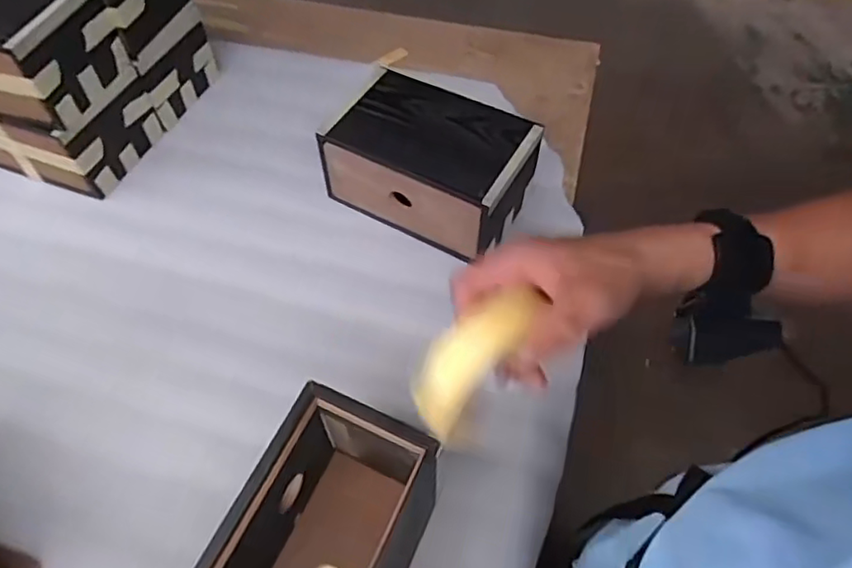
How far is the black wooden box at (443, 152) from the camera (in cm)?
68.9
